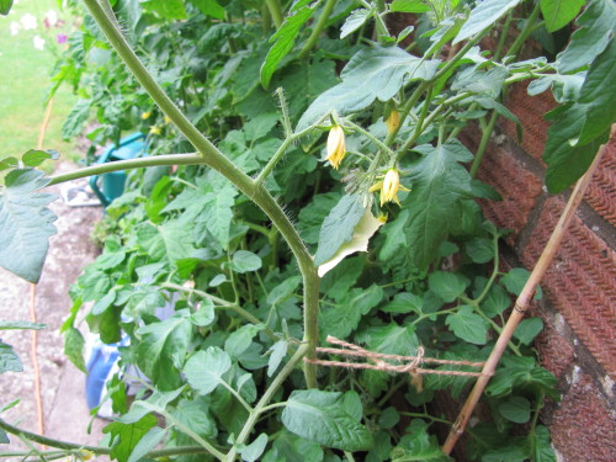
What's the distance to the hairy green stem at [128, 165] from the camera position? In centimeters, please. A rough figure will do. 48 centimeters.
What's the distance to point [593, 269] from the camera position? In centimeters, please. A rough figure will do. 59 centimeters.
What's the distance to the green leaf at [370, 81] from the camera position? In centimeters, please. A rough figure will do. 46 centimeters.
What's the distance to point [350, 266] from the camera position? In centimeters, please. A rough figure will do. 72 centimeters.
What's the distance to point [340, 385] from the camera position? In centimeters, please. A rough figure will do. 70 centimeters.
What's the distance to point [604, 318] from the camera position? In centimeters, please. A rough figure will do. 58 centimeters.
